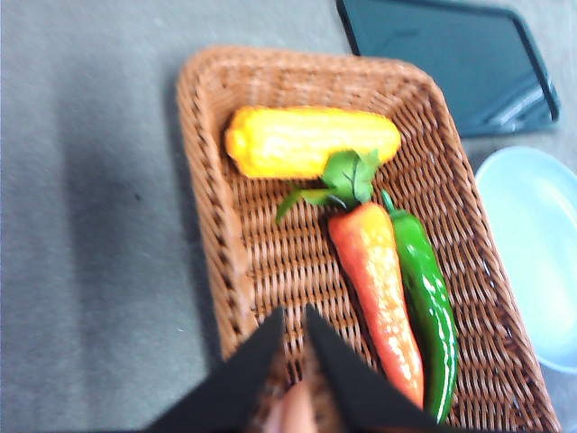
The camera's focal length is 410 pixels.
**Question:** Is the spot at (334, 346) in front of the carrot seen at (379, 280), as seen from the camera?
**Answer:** yes

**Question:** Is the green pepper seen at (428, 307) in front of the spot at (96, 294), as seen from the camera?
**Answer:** no

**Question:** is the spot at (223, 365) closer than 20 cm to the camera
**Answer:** yes

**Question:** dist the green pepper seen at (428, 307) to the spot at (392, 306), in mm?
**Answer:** Best guess: 31 mm.

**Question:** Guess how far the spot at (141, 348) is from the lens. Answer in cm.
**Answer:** The camera is 23.0 cm from the spot at (141, 348).

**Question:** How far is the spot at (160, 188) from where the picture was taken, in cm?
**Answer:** Close to 26.3 cm.

